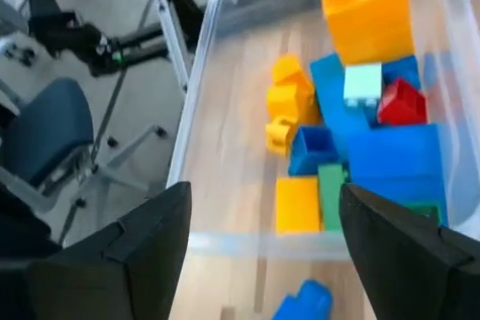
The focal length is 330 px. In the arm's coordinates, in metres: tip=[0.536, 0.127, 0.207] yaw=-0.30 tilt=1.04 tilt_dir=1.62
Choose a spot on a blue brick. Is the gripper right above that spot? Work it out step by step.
Blue brick: pixel (312, 144)
Where the gripper would land: (325, 244)
Gap right in the picture: about -0.023 m
Gap up in the picture: about 0.114 m
Picture right, in the arm's axes = (cos(yaw), sin(yaw)) = (cos(-0.30), sin(-0.30)) = (0.955, -0.296)
Picture up, in the arm's axes = (-sin(yaw), cos(yaw)) = (0.296, 0.955)
Move = gap right * picture right + gap up * picture up = -0.023 * (0.955, -0.296) + 0.114 * (0.296, 0.955) = (0.012, 0.116) m
Target = tip + move = (0.536, 0.127) + (0.012, 0.116) = (0.548, 0.243) m
Distance to move = sqrt(0.012^2 + 0.116^2) = 0.117 m
Lined up (within 0.02 m)? 0.117 >= 0.02, so no
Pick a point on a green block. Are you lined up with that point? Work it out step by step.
Green block: pixel (332, 175)
Where the gripper would land: (325, 244)
Gap right in the picture: about -0.008 m, ignoring height (the point only appears right of the landing spot because of the viewpoint)
Gap up in the picture: about 0.077 m
Picture right, in the arm's axes = (cos(yaw), sin(yaw)) = (cos(-0.30), sin(-0.30)) = (0.955, -0.296)
Picture up, in the arm's axes = (-sin(yaw), cos(yaw)) = (0.296, 0.955)
Move = gap right * picture right + gap up * picture up = -0.008 * (0.955, -0.296) + 0.077 * (0.296, 0.955) = (0.015, 0.076) m
Target = tip + move = (0.536, 0.127) + (0.015, 0.076) = (0.551, 0.203) m
Distance to move = sqrt(0.015^2 + 0.076^2) = 0.077 m
Lined up (within 0.02 m)? 0.077 >= 0.02, so no
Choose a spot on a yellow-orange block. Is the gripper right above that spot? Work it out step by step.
Yellow-orange block: pixel (367, 10)
Where the gripper would land: (325, 244)
Gap right in the picture: about 0.053 m
Gap up in the picture: about 0.189 m
Picture right, in the arm's axes = (cos(yaw), sin(yaw)) = (cos(-0.30), sin(-0.30)) = (0.955, -0.296)
Picture up, in the arm's axes = (-sin(yaw), cos(yaw)) = (0.296, 0.955)
Move = gap right * picture right + gap up * picture up = 0.053 * (0.955, -0.296) + 0.189 * (0.296, 0.955) = (0.107, 0.165) m
Target = tip + move = (0.536, 0.127) + (0.107, 0.165) = (0.643, 0.292) m
Distance to move = sqrt(0.107^2 + 0.165^2) = 0.197 m
Lined up (within 0.02 m)? 0.197 >= 0.02, so no
